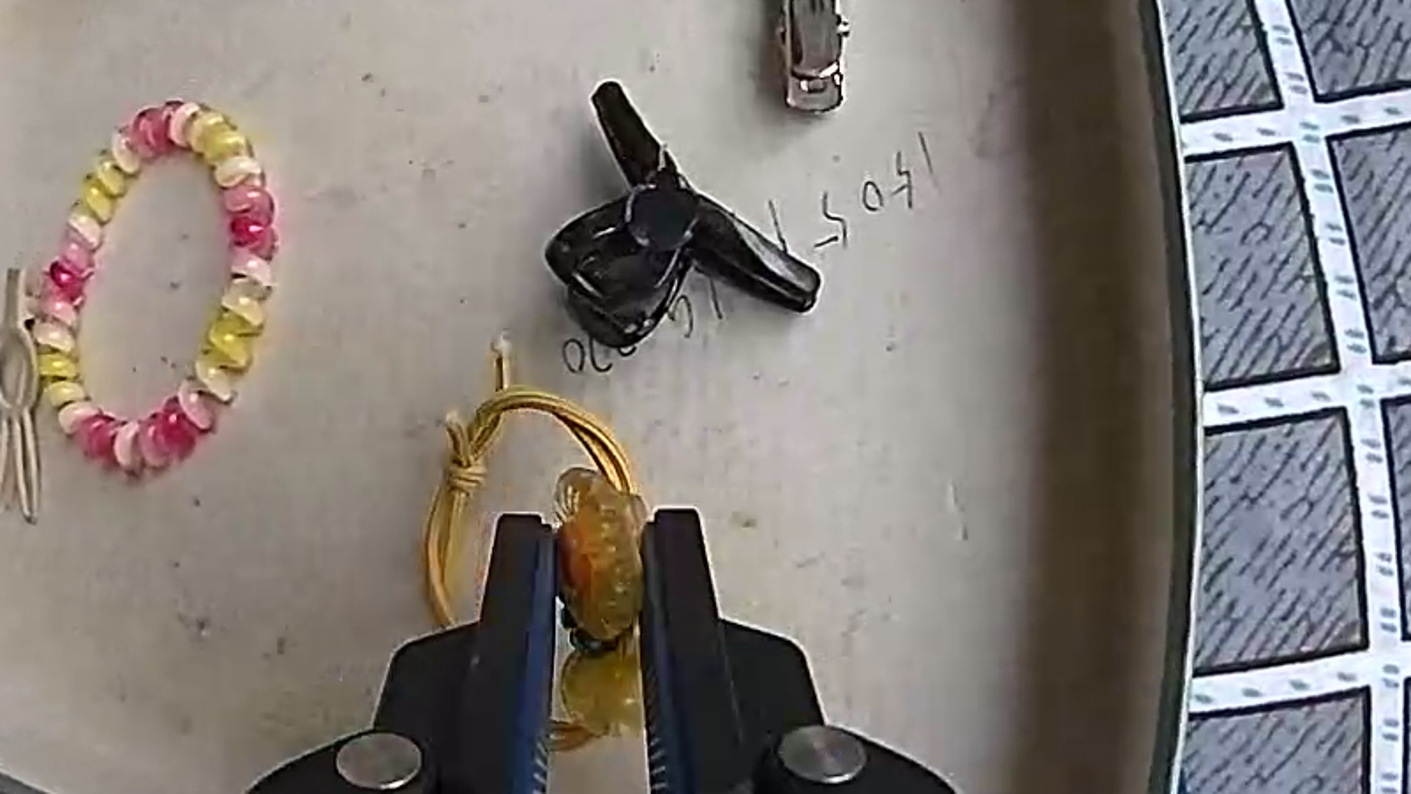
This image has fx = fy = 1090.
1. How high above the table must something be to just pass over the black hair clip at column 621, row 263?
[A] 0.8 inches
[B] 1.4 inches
A
